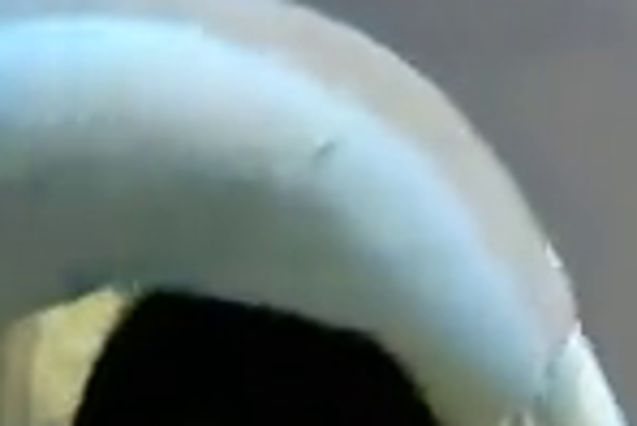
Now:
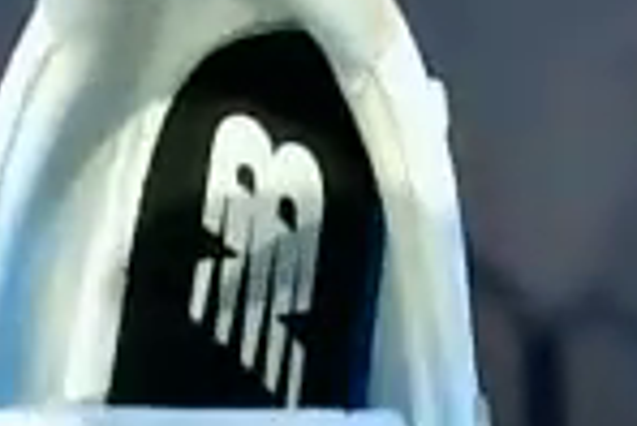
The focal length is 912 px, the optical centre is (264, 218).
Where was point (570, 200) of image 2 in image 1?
out of view
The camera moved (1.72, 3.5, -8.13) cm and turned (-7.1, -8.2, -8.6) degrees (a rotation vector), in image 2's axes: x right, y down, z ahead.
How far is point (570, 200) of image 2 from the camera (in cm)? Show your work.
Same point in image 1: out of view, so can't triangulate
Estimated depth ≈ 22.9 cm
